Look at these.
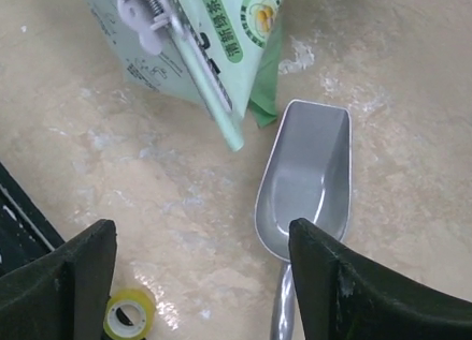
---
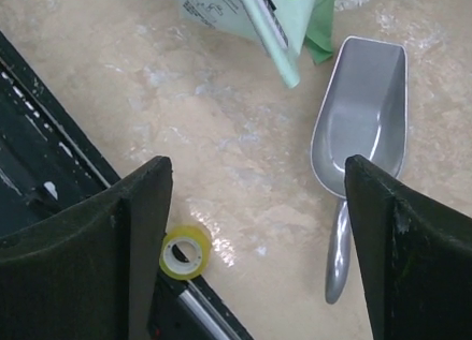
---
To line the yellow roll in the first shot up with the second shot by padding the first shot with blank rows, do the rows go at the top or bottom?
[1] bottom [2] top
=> 1
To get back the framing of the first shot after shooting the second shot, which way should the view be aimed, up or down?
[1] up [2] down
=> 1
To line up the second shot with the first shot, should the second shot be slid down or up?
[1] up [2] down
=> 2
